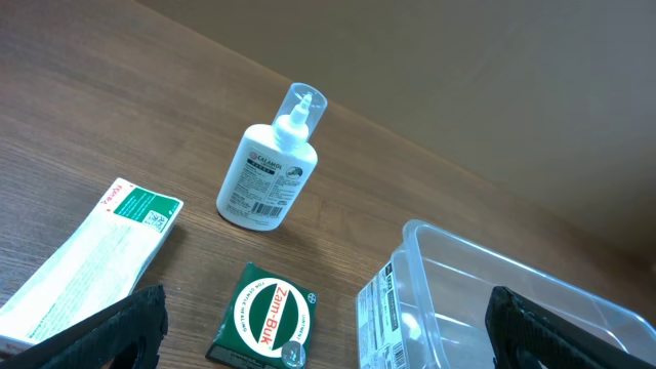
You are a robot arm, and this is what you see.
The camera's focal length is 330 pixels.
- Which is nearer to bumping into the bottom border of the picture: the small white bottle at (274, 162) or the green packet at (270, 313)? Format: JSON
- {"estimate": "the green packet"}
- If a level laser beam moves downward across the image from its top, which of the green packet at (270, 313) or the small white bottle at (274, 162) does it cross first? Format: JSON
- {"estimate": "the small white bottle"}
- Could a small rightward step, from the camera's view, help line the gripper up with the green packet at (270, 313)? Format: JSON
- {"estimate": "no"}
